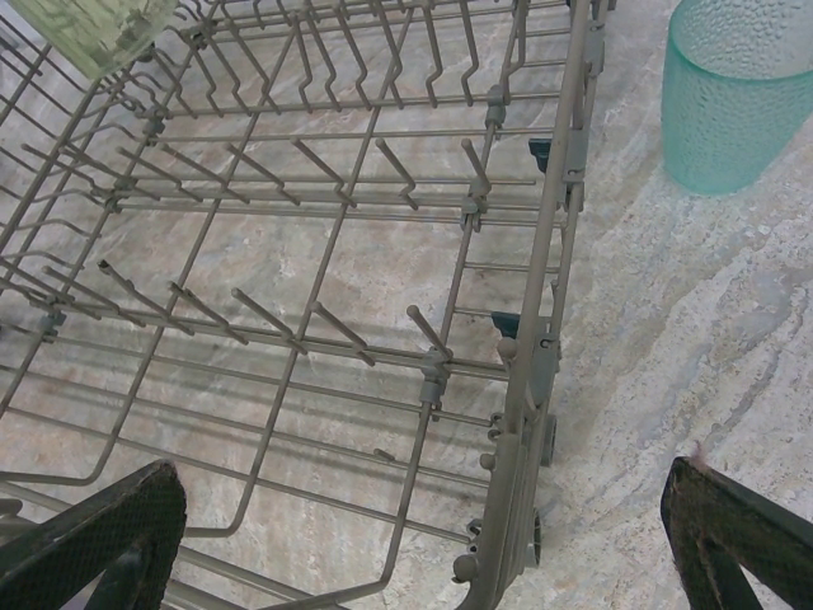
- How far do I need to slide sideways to line up with the dish rack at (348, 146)? A rough figure will do.
- left by 2 in
- Could you work out the full three-part move from my fingertips to the textured teal plastic tumbler? A rough figure will do.
- right by 7 in, up by 3 in, forward by 9 in
- What is the remaining forward travel for the fingers to reach the dish rack? A rough figure will do.
- approx. 14 in
